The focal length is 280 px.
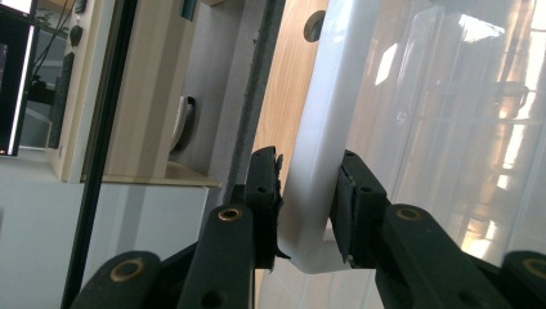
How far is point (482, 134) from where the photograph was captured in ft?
0.87

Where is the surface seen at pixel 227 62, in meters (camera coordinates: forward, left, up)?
(1.719, 0.285, 0.564)

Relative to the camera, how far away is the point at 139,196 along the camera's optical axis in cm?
130.5

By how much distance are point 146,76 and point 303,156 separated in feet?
4.44

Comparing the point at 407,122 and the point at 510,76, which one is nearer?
the point at 510,76

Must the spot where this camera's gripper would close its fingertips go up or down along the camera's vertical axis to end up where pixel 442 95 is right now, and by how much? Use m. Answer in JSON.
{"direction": "up", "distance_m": 0.069}

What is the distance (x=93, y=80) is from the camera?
1089 millimetres

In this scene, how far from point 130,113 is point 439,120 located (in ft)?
4.14

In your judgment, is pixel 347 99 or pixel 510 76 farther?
pixel 510 76

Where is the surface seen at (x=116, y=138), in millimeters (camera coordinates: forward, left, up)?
(1225, 692, 69)

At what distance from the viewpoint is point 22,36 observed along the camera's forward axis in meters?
1.05

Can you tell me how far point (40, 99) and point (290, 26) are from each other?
64.19 inches

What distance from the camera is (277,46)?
49.0 cm

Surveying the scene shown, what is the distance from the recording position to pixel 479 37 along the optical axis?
0.905ft

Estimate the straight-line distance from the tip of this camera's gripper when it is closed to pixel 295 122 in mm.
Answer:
331

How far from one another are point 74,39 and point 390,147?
139.4cm

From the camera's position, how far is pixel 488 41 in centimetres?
27.0

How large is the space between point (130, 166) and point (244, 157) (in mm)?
545

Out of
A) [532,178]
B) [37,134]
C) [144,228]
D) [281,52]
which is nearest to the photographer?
[532,178]

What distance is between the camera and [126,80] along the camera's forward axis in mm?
1214

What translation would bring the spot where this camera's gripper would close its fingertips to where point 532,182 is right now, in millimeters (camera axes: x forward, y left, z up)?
(123, -211, -17)

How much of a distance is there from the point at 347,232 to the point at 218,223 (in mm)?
39

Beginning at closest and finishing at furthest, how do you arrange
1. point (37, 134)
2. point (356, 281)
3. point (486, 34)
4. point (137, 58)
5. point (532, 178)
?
point (532, 178) < point (486, 34) < point (356, 281) < point (137, 58) < point (37, 134)

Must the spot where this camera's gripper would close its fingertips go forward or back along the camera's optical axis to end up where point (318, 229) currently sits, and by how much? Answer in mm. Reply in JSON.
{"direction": "back", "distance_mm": 17}

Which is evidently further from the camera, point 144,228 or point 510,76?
point 144,228

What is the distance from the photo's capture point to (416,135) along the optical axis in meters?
0.31

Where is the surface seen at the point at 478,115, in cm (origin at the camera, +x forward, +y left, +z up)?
(26.9, -19.9, 3.8)
